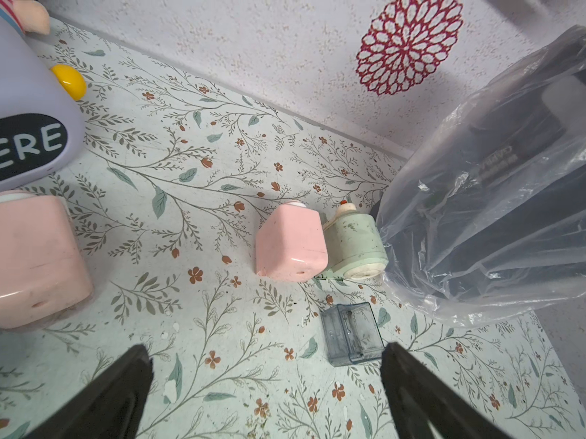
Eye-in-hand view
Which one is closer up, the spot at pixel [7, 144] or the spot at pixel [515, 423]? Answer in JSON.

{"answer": "spot at pixel [7, 144]"}

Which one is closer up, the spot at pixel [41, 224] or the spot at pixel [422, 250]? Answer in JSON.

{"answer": "spot at pixel [41, 224]"}

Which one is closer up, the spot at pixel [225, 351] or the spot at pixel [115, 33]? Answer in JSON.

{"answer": "spot at pixel [225, 351]"}

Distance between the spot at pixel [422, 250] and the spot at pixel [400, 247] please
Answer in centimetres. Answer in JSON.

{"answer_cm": 2.5}

